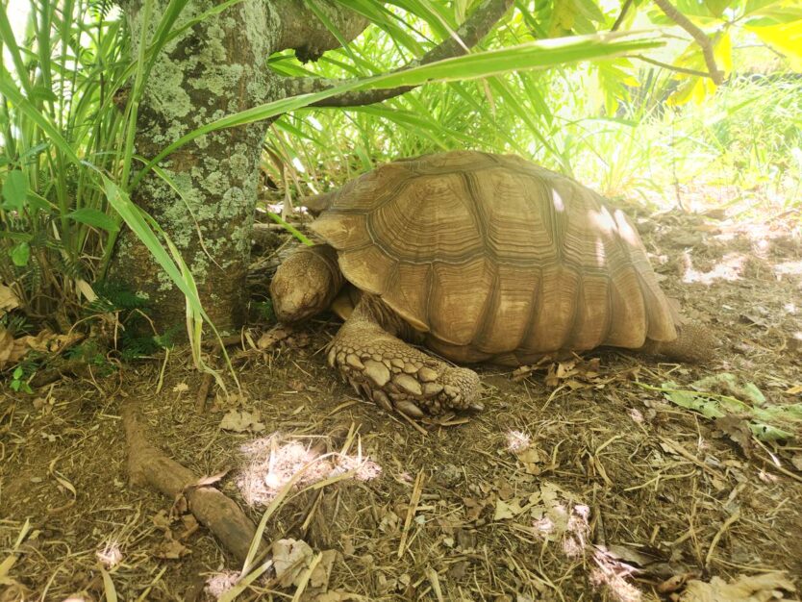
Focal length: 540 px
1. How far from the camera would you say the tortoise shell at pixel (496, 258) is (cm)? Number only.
90.1
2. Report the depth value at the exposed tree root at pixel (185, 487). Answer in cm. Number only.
62.0
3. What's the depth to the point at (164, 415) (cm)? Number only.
71.5
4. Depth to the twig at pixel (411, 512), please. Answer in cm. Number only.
65.5
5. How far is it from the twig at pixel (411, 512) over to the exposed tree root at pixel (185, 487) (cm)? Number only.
26.6
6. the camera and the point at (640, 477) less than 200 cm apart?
yep
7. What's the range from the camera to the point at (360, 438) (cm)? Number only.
73.8
